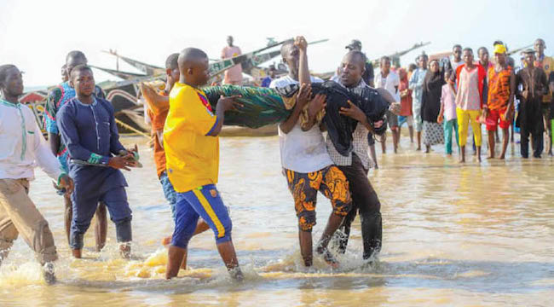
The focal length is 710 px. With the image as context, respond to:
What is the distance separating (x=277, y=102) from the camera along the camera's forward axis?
508cm

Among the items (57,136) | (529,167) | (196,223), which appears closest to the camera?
(196,223)

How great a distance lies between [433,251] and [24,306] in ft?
10.5

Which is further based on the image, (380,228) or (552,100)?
(552,100)

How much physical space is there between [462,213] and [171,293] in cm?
383

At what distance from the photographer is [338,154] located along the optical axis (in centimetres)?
528

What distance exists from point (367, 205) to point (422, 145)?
1115cm

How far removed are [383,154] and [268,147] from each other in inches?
139

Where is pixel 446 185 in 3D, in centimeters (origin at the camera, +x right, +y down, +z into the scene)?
(232, 44, 971)

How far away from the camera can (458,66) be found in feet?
42.5

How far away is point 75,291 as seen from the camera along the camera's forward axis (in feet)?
16.6

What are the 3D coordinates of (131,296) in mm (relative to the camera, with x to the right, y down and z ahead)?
(-1001, 983, 4883)

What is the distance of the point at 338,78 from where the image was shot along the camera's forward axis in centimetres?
568

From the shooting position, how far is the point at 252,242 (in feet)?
22.0

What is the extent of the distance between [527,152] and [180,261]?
368 inches

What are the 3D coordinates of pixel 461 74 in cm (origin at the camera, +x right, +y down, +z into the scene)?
(324, -138, 1245)

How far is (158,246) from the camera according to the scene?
675 centimetres

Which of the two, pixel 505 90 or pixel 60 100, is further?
pixel 505 90

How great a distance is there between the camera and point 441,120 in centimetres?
1352

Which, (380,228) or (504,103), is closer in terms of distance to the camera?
(380,228)

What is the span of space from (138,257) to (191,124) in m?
1.97

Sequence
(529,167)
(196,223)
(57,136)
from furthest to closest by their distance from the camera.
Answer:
1. (529,167)
2. (57,136)
3. (196,223)

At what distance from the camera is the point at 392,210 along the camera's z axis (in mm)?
8008
